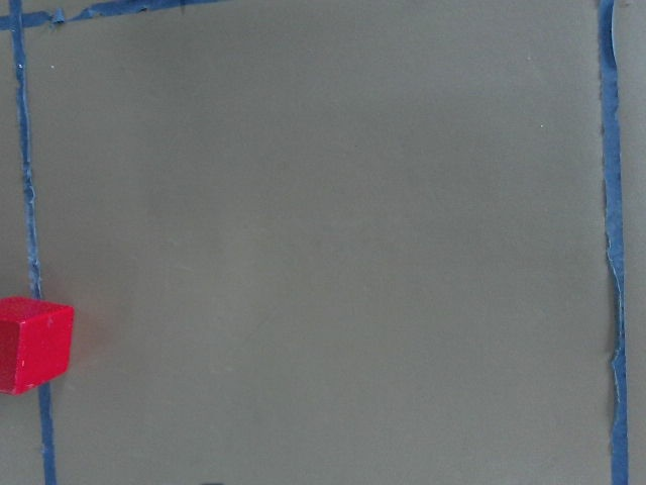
sensor-to-spot at pixel <615, 63> distance - 28.7 centimetres
sensor-to-spot at pixel <463, 53> distance - 29.8 centimetres
sensor-to-spot at pixel <183, 40> distance - 32.1 centimetres
